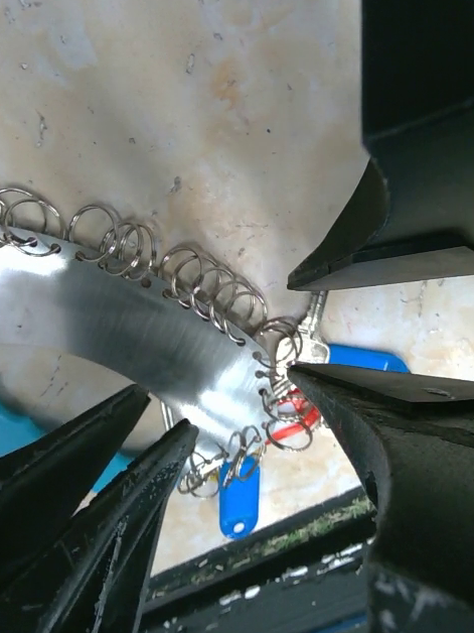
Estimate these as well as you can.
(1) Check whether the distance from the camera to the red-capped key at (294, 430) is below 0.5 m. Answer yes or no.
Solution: yes
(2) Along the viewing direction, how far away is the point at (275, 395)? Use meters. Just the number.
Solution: 0.19
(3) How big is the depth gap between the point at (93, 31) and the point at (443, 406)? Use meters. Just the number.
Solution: 0.06
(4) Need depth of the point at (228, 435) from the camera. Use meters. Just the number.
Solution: 0.20
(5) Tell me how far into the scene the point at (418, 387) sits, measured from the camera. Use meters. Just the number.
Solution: 0.09
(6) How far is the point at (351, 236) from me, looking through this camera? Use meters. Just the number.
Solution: 0.08
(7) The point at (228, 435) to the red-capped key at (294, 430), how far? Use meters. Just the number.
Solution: 0.03
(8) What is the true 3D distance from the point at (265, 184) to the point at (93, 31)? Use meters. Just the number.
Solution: 0.08
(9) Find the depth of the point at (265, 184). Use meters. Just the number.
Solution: 0.16
